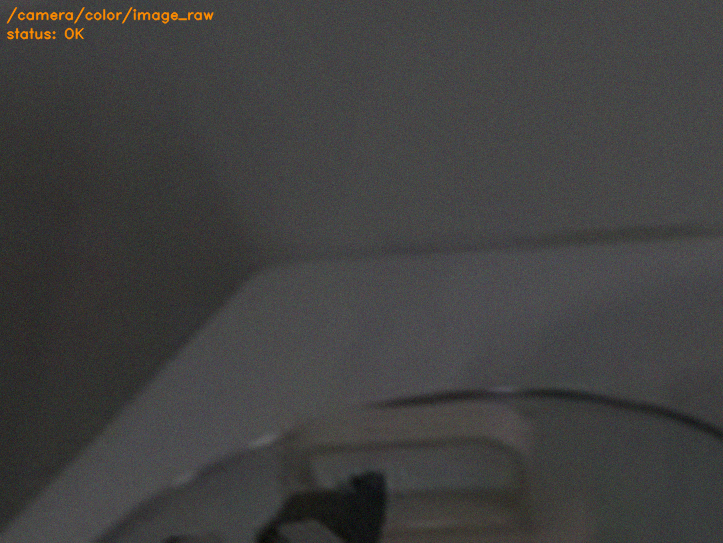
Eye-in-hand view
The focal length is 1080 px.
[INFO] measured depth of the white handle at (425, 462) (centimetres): 36.7
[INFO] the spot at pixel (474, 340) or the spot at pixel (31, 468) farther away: spot at pixel (31, 468)
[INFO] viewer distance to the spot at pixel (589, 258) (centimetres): 66.3
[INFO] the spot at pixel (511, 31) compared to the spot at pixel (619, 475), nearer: spot at pixel (619, 475)
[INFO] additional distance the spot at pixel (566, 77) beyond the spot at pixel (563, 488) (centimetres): 23.7
